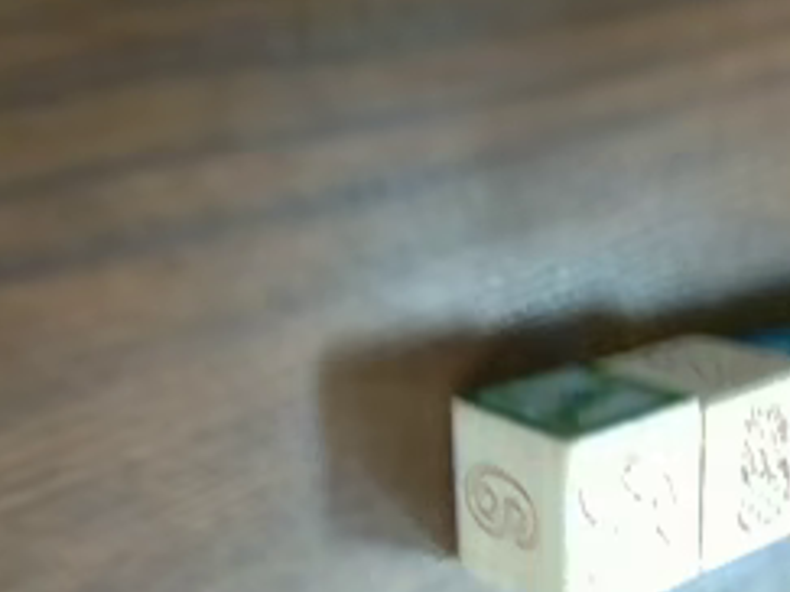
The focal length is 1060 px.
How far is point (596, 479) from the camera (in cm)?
15.8
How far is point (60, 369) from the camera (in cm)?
13.6
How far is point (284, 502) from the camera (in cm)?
16.0
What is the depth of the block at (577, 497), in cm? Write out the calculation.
Real span: about 3.9 cm
Opposite edges: (456, 497), (697, 497)
Span in the image = 697 - 456 = 241 px
Depth = focal length * real span / span in the image = 1060 * 3.9 / 241 = 17.2 cm
